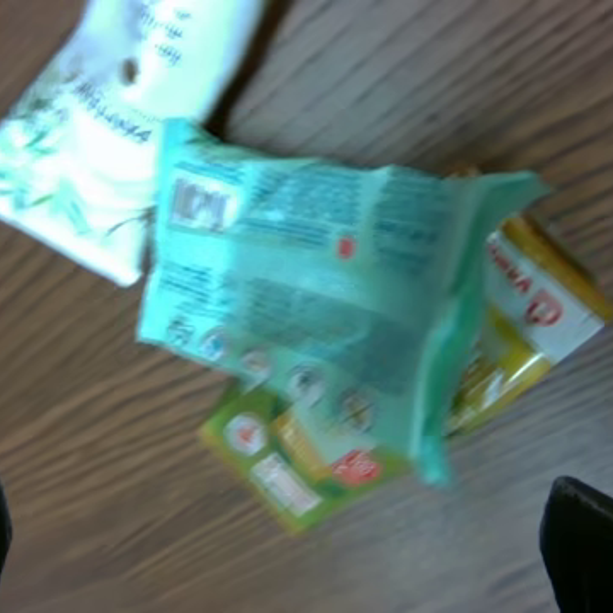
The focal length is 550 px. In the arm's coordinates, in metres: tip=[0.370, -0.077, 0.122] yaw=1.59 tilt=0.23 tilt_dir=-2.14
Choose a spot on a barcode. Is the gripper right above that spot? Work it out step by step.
Barcode: at (203, 196)
Spot straight below the gripper: (321, 348)
Gap right in the picture ≈ -0.043 m
Gap up in the picture ≈ 0.041 m
Picture right, in the arm's axes = (cos(yaw), sin(yaw)) = (cos(1.59), sin(1.59)) = (-0.019, 1.000)
Picture up, in the arm's axes = (-sin(yaw), cos(yaw)) = (-1.000, -0.019)
Move = gap right · picture right + gap up · picture up = -0.043 · (-0.019, 1.000) + 0.041 · (-1.000, -0.019) = (-0.040, -0.044) m
Target = tip + move = (0.370, -0.077) + (-0.040, -0.044) = (0.330, -0.121) m
Distance to move = √((-0.040)² + (-0.044)²) = 0.059 m
Lined up (within 0.02 m)? 0.059 ≥ 0.02, so no
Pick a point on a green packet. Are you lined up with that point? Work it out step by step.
Green packet: at (252, 433)
Spot straight below the gripper: (321, 348)
Gap right in the picture ≈ -0.024 m
Gap up in the picture ≈ -0.039 m
Picture right, in the arm's axes = (cos(yaw), sin(yaw)) = (cos(1.59), sin(1.59)) = (-0.019, 1.000)
Picture up, in the arm's axes = (-sin(yaw), cos(yaw)) = (-1.000, -0.019)
Move = gap right · picture right + gap up · picture up = -0.024 · (-0.019, 1.000) + (-0.039) · (-1.000, -0.019) = (0.039, -0.023) m
Target = tip + move = (0.370, -0.077) + (0.039, -0.023) = (0.409, -0.100) m
Distance to move = √(0.039² + (-0.023)²) = 0.045 m
Lined up (within 0.02 m)? 0.045 ≥ 0.02, so no
